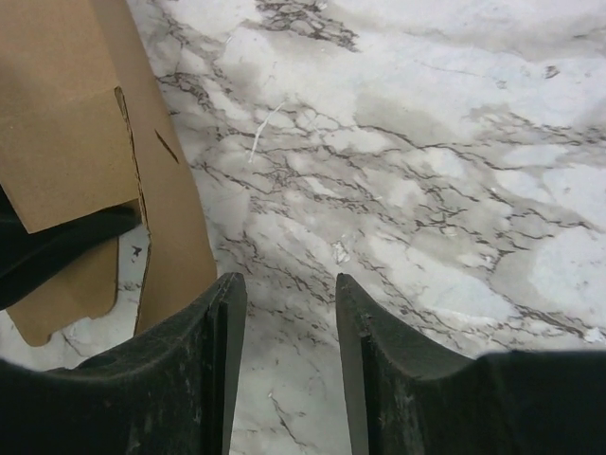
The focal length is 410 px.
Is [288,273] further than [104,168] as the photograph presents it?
Yes

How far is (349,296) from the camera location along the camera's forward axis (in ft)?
0.387

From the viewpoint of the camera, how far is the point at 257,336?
0.211 meters

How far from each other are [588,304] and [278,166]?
0.545 feet

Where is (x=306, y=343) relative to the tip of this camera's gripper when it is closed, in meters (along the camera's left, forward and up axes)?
(-0.007, 0.057, -0.039)

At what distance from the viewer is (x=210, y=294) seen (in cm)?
11.8

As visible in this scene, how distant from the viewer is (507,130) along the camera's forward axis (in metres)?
0.211

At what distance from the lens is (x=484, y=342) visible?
193 mm

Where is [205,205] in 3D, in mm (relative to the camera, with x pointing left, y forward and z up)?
(54, 230, 12)

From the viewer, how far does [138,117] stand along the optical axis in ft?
0.523

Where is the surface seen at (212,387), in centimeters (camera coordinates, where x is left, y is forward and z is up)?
(2.1, 9.6, -3.8)

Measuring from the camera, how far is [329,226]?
0.709ft

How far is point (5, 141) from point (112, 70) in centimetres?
4.3

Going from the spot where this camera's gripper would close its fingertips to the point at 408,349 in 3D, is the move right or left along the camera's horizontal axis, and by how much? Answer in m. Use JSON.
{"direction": "right", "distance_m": 0.025}

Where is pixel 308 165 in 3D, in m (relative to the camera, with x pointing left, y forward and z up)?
(-0.003, 0.225, 0.034)

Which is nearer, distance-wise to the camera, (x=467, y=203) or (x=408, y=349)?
(x=408, y=349)

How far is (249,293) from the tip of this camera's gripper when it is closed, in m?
0.072

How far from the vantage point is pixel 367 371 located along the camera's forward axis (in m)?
0.074

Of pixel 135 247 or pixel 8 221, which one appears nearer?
pixel 8 221

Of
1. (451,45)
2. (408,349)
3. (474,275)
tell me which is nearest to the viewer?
(408,349)

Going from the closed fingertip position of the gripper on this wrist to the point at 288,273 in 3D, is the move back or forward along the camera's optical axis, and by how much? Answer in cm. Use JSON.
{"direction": "forward", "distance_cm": 6.6}

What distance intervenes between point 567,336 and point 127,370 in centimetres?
19.5

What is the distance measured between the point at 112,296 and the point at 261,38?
0.173 meters

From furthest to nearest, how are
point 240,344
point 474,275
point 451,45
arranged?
point 451,45
point 474,275
point 240,344

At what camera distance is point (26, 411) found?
0.039 meters

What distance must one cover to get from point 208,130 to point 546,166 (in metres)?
0.182

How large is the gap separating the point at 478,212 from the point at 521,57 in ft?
0.292
